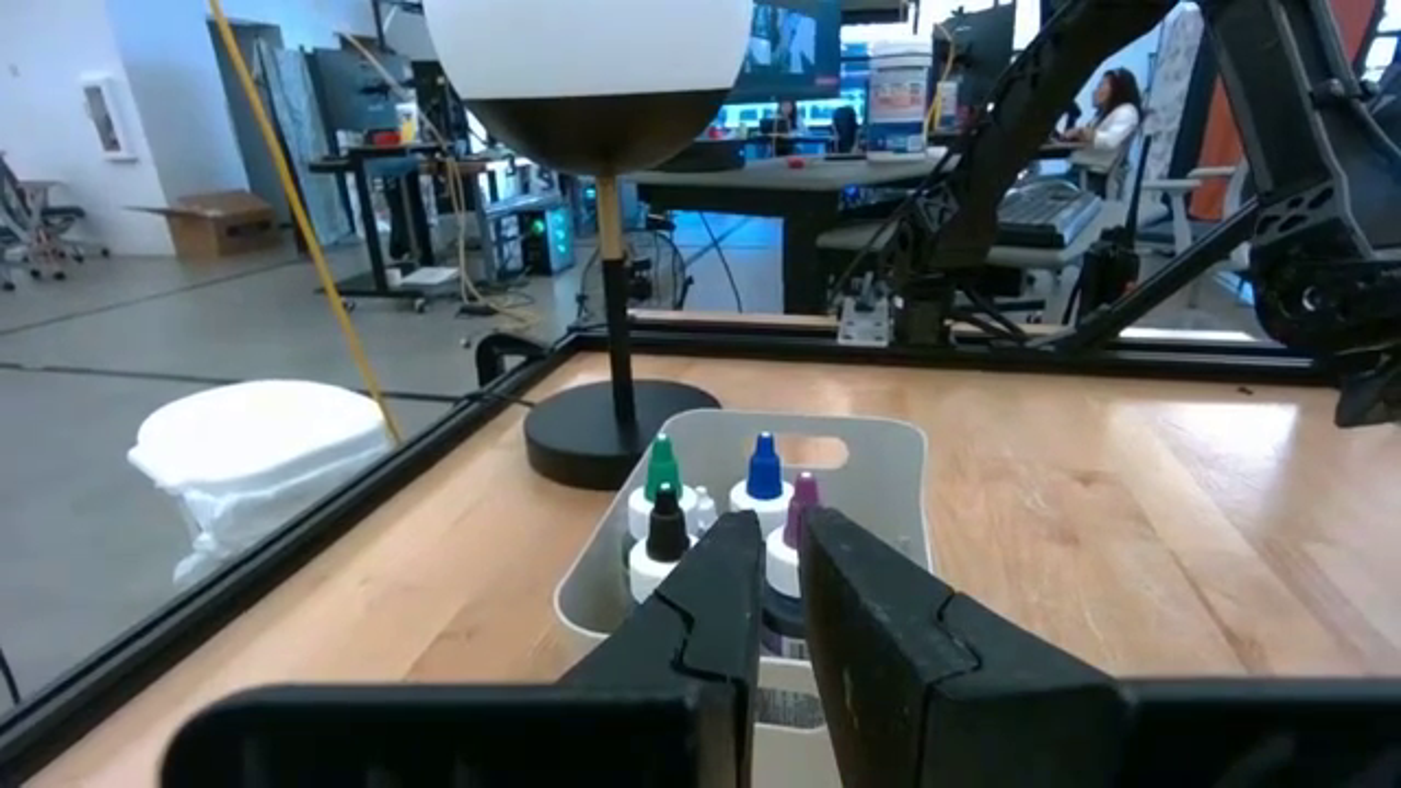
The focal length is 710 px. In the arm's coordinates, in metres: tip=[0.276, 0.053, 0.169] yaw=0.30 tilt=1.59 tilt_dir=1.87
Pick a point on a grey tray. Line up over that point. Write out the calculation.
Grey tray: pixel (876, 449)
Spot straight below the gripper: below the image
Gap right in the image: about 0.077 m
Gap up in the image: about 0.256 m
Image right, in the arm's axes = (cos(yaw), sin(yaw)) = (cos(0.30), sin(0.30)) = (0.955, 0.296)
Image up, in the arm's axes = (-sin(yaw), cos(yaw)) = (-0.296, 0.955)
Move = gap right * image right + gap up * image up = 0.077 * (0.955, 0.296) + 0.256 * (-0.296, 0.955) = (-0.002, 0.267) m
Target = tip + move = (0.276, 0.053) + (-0.002, 0.267) = (0.274, 0.320) m
Length of the move = sqrt((-0.002)^2 + 0.267^2) = 0.267 m
Already lined up (within 0.02 m)? 0.267 >= 0.02, so no
